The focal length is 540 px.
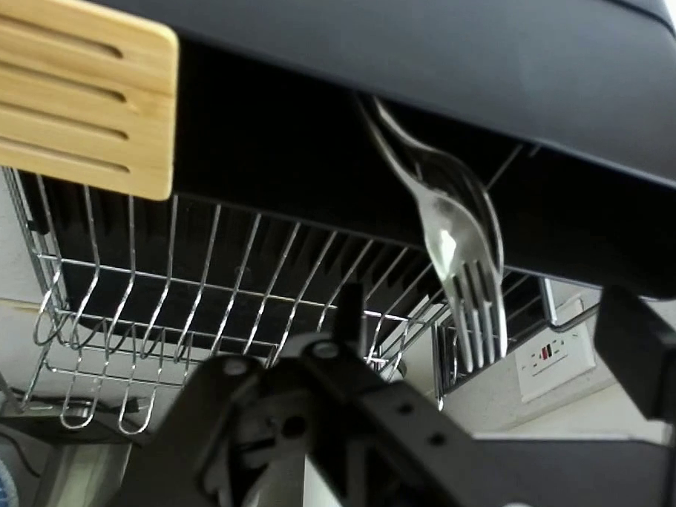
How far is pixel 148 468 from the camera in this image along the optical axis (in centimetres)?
8.7

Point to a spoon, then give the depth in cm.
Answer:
(467, 181), 16.5 cm

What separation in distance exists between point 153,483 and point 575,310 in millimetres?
581

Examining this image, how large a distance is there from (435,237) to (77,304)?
0.384 meters

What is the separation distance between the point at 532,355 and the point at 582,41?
517mm

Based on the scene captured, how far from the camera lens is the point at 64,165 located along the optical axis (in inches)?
6.35

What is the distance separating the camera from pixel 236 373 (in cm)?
11.1

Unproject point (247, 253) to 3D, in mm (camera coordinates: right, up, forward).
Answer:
(-64, 0, 396)

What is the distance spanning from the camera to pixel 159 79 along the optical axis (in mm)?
134

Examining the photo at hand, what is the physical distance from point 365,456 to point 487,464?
0.098 feet

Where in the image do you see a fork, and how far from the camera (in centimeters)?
(447,228), 17.3 centimeters

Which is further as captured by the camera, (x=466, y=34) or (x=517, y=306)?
(x=517, y=306)

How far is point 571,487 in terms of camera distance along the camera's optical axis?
3.21 inches

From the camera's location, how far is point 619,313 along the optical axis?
0.471 feet

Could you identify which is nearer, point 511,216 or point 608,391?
point 511,216

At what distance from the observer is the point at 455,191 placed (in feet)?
0.556

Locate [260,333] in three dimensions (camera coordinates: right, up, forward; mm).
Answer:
(-70, -72, 500)

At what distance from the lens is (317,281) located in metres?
0.431

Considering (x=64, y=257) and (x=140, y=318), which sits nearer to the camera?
(x=64, y=257)
